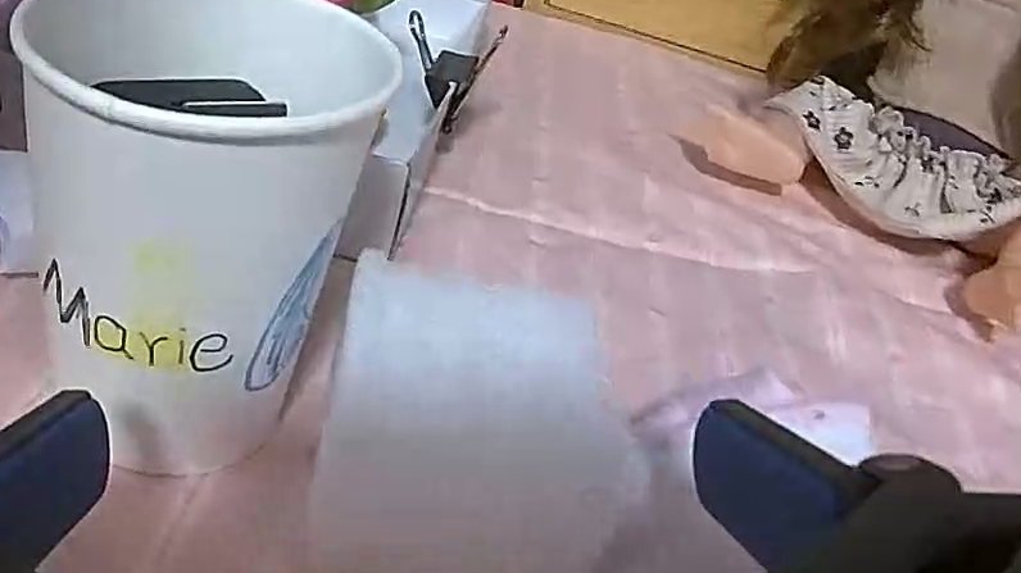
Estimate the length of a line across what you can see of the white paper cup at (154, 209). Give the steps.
Actual span ≈ 5.9 cm
Endpoints: (30, 165), (326, 271)
Span in pixels = √((326 - 30)² + (271 - 165)²) = 314 px
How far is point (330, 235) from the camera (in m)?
0.182
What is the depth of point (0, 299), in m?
0.229
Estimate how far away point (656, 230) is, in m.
0.345
